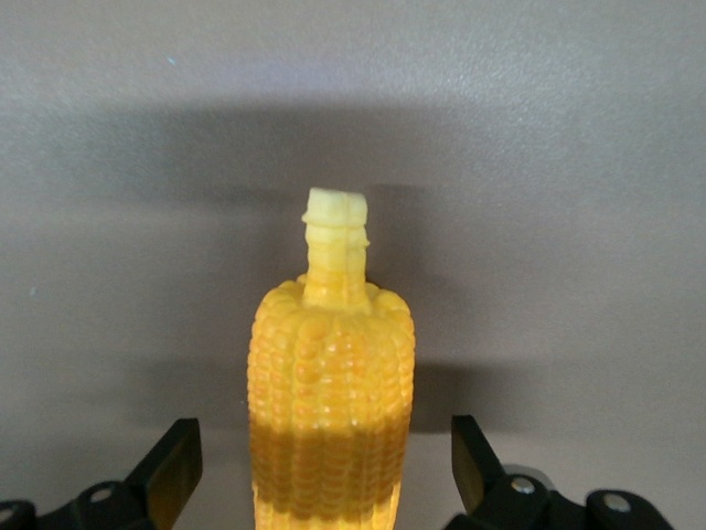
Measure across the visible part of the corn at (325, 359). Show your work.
True size ≈ 4.9 cm
Edges: (247, 359), (414, 359)
Size in the image = 414 - 247 = 167 px
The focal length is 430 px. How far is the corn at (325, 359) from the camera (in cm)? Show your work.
Distance from the camera = focal length × true size / size in the image = 430 × 4.9 / 167 = 12.6 cm
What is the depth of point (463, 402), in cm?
16.4
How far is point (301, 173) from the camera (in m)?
0.141
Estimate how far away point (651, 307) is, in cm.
14.7
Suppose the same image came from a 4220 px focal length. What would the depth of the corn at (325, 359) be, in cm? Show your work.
Distance from the camera = focal length × true size / size in the image = 4220 × 4.9 / 167 = 123.8 cm
